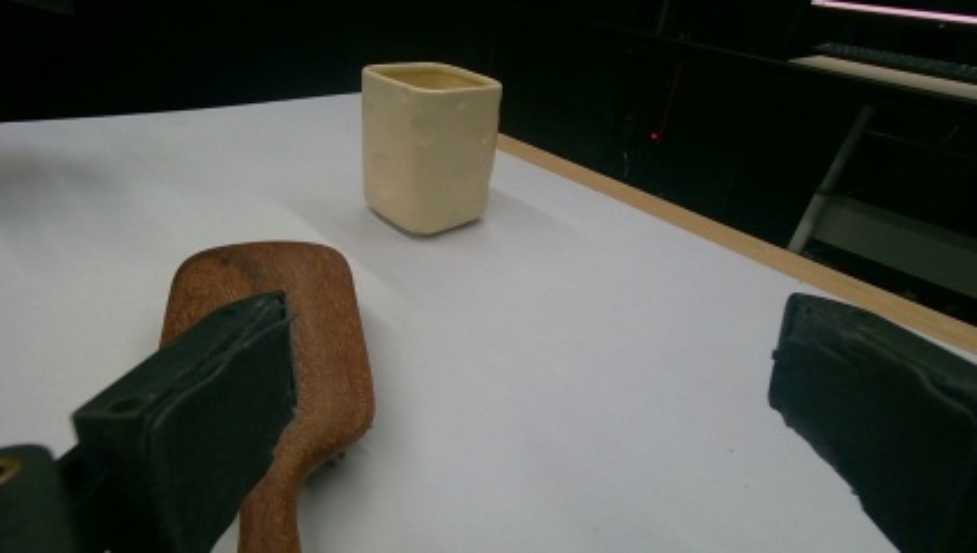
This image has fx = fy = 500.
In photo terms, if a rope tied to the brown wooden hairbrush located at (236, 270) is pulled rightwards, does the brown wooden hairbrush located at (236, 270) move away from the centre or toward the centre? toward the centre
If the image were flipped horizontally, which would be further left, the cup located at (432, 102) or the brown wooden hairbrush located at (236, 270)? the cup
